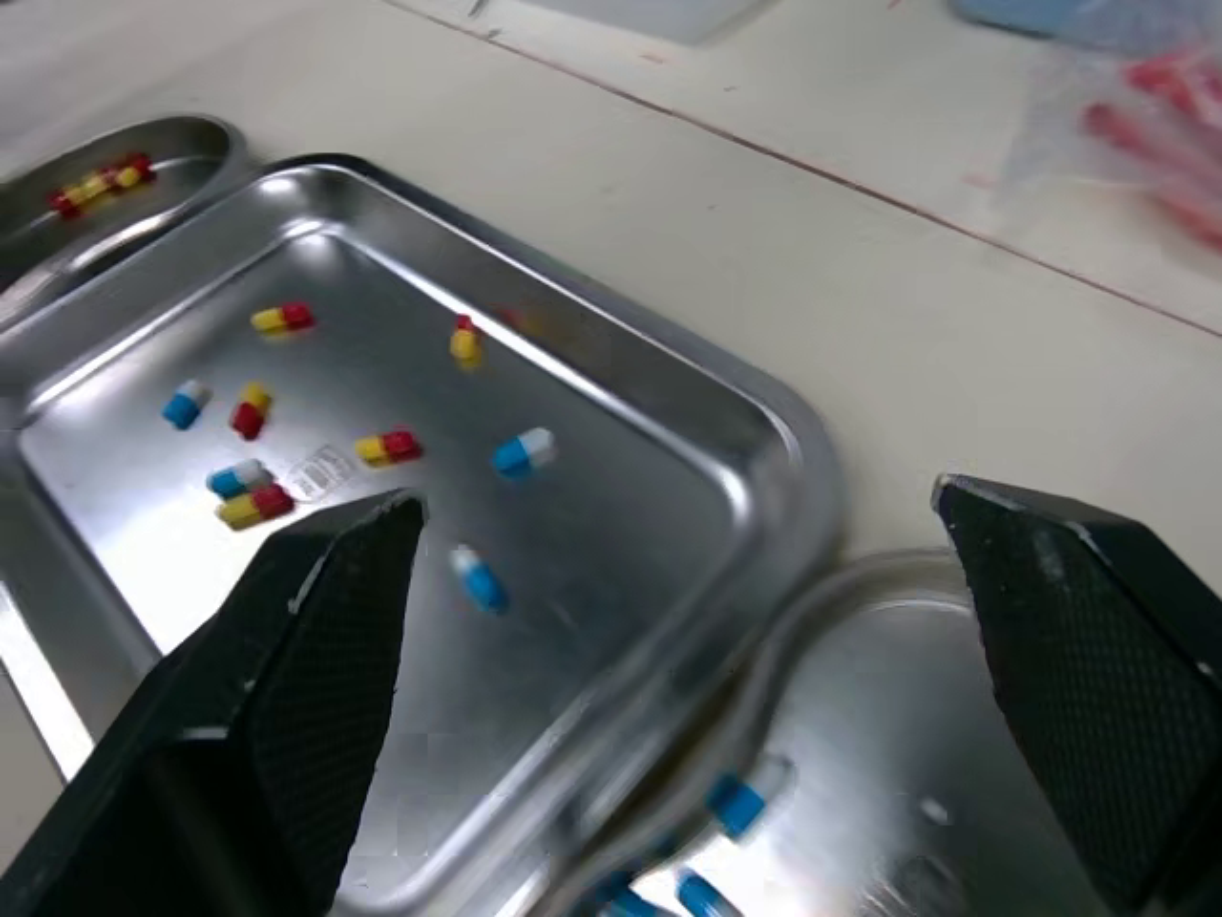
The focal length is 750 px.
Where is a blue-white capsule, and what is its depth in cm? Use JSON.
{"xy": [520, 457], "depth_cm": 25.1}
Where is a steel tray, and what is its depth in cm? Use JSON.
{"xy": [684, 507], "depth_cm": 23.2}
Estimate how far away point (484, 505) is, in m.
0.244
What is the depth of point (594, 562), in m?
0.226
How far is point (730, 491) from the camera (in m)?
0.231
